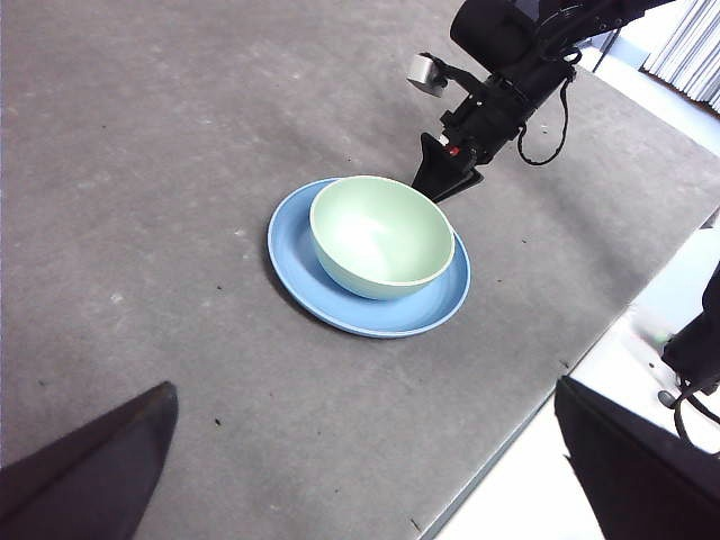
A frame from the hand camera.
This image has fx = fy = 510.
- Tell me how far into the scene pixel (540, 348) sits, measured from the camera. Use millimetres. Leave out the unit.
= 493
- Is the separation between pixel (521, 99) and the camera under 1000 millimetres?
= yes
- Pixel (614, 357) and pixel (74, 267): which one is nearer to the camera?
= pixel (74, 267)
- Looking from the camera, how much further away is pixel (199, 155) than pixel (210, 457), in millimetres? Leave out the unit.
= 194
